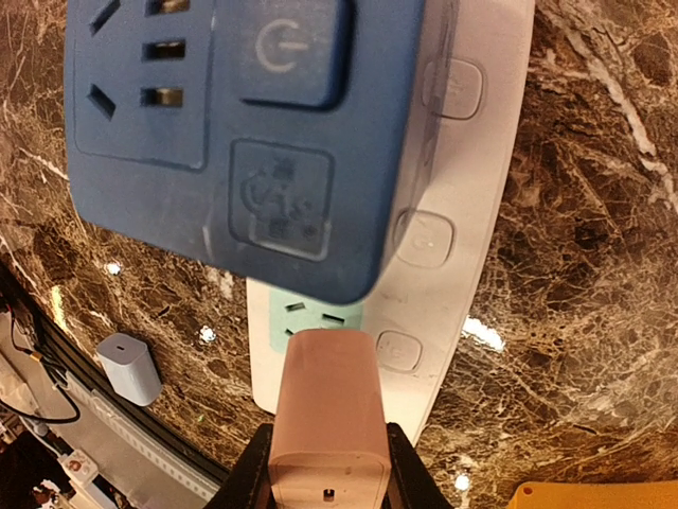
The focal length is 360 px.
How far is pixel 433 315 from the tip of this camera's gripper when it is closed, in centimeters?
4.8

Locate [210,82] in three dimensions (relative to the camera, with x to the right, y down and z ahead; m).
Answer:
(-0.014, -0.020, 0.038)

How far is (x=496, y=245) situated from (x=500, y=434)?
0.104 m

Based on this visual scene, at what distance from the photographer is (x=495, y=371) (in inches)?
5.60

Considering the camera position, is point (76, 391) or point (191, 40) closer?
point (191, 40)

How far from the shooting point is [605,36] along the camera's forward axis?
78 mm

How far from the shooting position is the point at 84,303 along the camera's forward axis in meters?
0.251

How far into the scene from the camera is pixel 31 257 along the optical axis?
268 millimetres

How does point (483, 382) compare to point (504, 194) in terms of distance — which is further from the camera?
point (483, 382)

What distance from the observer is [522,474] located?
6.37 inches

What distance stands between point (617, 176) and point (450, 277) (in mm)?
71

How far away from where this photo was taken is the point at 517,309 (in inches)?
5.02

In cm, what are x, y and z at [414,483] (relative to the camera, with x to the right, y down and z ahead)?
(1.8, 4.7, 6.4)

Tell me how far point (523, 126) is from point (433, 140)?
0.155ft

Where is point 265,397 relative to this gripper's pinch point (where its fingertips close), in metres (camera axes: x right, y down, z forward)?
(-0.029, 0.012, 0.060)

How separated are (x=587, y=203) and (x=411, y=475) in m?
0.103

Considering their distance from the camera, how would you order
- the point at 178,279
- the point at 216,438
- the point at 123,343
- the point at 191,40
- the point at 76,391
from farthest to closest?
1. the point at 76,391
2. the point at 216,438
3. the point at 123,343
4. the point at 178,279
5. the point at 191,40

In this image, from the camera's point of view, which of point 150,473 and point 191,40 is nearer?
point 191,40

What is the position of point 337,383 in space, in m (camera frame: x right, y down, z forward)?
(0.002, 0.031, 0.084)

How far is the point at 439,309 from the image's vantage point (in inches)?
4.16

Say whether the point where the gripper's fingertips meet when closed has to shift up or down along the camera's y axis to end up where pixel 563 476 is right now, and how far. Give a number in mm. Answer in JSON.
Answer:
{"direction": "down", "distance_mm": 76}

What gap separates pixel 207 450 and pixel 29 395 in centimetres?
55.8

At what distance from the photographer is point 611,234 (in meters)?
0.102

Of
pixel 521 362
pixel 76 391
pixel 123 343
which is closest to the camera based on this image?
pixel 521 362

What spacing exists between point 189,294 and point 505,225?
0.529ft

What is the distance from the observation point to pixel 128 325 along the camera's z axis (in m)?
0.232

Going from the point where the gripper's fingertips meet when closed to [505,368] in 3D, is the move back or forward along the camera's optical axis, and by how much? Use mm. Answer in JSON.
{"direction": "forward", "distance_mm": 46}
